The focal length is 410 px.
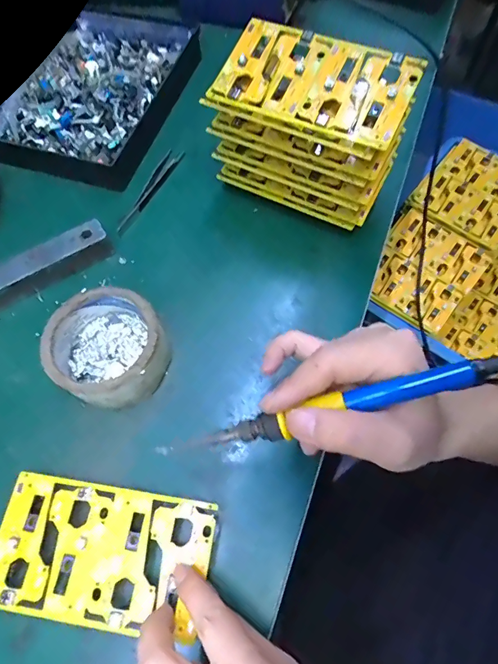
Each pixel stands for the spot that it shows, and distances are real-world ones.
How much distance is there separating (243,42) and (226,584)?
40.0 cm

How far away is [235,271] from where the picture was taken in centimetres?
36.2

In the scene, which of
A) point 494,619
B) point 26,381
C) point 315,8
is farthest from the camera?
point 315,8

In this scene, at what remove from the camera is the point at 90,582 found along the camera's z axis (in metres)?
0.260

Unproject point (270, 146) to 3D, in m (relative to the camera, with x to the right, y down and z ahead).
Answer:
(0.017, -0.148, 0.331)

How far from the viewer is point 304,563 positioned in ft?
1.062

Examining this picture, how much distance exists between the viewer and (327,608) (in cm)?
31.0

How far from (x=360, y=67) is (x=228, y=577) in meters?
0.376

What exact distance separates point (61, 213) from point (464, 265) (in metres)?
0.548

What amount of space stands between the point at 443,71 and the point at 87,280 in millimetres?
2336

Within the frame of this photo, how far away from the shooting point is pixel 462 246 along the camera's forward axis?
0.627 metres

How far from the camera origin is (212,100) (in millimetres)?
317

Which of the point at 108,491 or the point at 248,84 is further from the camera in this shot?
the point at 248,84

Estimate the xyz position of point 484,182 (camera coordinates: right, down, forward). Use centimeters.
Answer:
(37.4, -23.7, 66.0)

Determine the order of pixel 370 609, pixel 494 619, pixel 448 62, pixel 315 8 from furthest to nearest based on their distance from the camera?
pixel 448 62 > pixel 315 8 > pixel 370 609 > pixel 494 619

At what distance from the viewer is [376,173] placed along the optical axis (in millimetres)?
311

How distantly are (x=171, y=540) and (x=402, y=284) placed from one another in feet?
1.608

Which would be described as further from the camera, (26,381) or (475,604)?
(26,381)

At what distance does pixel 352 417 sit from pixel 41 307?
11.33 inches

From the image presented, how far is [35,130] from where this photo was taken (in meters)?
0.430

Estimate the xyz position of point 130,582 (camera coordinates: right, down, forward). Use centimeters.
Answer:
(-7.4, 15.7, 26.0)

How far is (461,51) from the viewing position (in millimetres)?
1860

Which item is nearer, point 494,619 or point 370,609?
point 494,619
